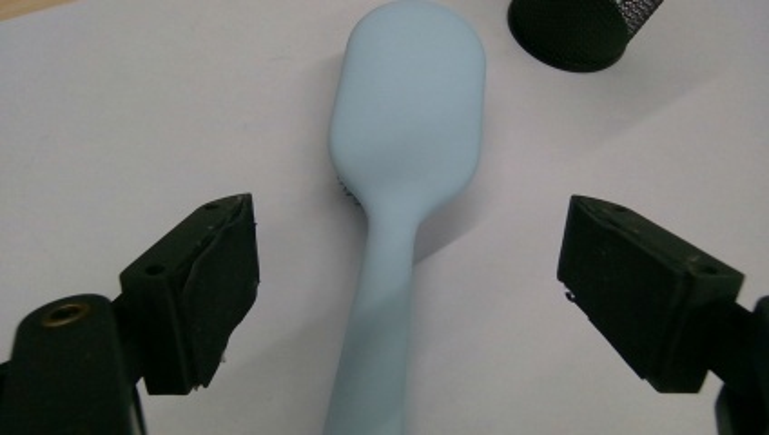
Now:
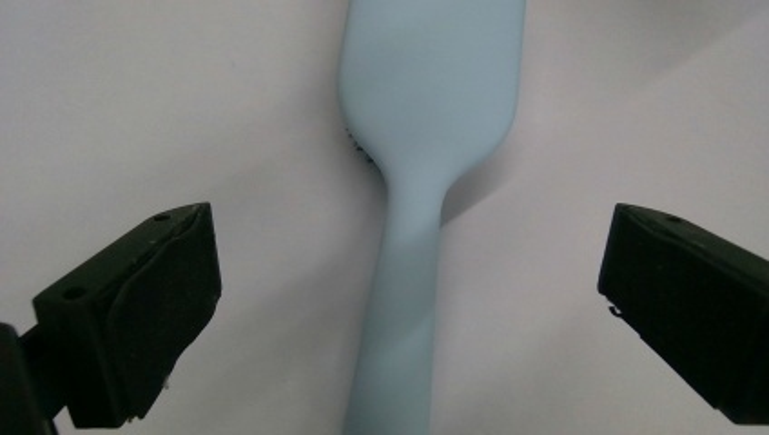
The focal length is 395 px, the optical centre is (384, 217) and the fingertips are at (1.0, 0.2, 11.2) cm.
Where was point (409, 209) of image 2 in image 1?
[386, 235]
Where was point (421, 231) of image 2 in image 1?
[397, 252]
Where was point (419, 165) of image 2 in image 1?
[394, 200]
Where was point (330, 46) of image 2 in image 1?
[328, 110]
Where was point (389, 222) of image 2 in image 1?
[366, 247]
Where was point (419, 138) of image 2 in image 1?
[395, 178]
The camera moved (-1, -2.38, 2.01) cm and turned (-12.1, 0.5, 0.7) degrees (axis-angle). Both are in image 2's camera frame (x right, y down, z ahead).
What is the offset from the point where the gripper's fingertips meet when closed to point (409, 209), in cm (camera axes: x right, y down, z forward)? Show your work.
In image 1: (386, 235)
Lens distortion: small
Without the rotation = (386, 235) rotated by (12.1, -0.5, -0.7) degrees = (382, 151)
Disparity in y = 151 − 209 = -58 px
Pixels from centre = 151 − 217 = -66 px
Depth = (focal length × move down − pixels from centre × move ahead) ÷ disparity = (395 × (-2.38) − (-66) × 2.01) ÷ (-58) = (-940.1 − (-132.66)) ÷ (-58) = -807.44 ÷ (-58) = 13.9 cm
Right of the camera = (x − centre x) × depth ÷ focal length = (409 − 384) × 13.9 ÷ 395 = 0.9 cm
Down from the camera = (y − centre y) × depth ÷ focal length = (209 − 217) × 13.9 ÷ 395 = -0.3 cm
From the fingertips = (right, down, depth) − fingertips = (0.9, -0.3, 13.9) − (1.0, 0.2, 11.2) = (-0.1, -0.5, 2.7) cm
If I closed now, would that point be between the fingertips? no
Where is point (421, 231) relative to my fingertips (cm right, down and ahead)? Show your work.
In image 1: (397, 252)
Lens distortion: small
Without the rotation = (397, 252) rotated by (12.1, -0.5, -0.7) degrees = (393, 168)
Disparity in y = 168 − 231 = -63 px
Pixels from centre = 168 − 217 = -49 px
Depth = (focal length × move down − pixels from centre × move ahead) ÷ disparity = (395 × (-2.38) − (-49) × 2.01) ÷ (-63) = (-940.1 − (-98.49)) ÷ (-63) = -841.61 ÷ (-63) = 13.4 cm
Right of the camera = (x − centre x) × depth ÷ focal length = (421 − 384) × 13.4 ÷ 395 = 1.3 cm
Down from the camera = (y − centre y) × depth ÷ focal length = (231 − 217) × 13.4 ÷ 395 = 0.5 cm
From the fingertips = (right, down, depth) − fingertips = (1.3, 0.5, 13.4) − (1.0, 0.2, 11.2) = (0.3, 0.3, 2.2) cm
If I closed now, would that point be between the fingertips? no
